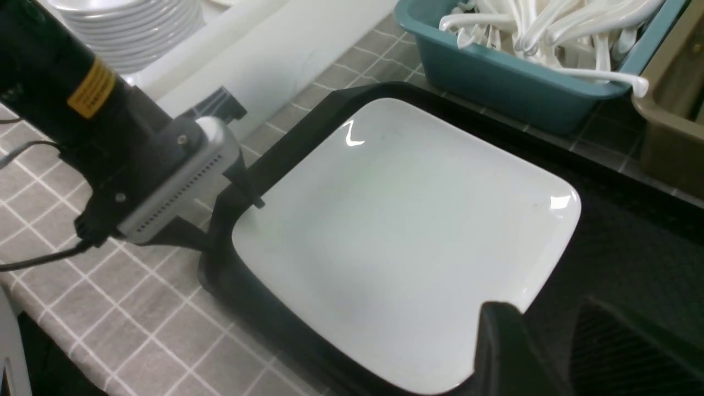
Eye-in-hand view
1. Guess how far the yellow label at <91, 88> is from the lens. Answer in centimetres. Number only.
28.0
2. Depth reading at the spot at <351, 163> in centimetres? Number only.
49.5
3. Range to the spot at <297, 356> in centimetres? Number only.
38.4
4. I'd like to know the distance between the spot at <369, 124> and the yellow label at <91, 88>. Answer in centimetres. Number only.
28.8
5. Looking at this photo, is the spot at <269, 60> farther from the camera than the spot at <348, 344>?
yes
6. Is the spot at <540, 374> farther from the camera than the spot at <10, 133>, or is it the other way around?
spot at <10, 133>
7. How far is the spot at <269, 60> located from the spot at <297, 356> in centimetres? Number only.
28.0
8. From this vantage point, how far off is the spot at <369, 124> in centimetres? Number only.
51.9
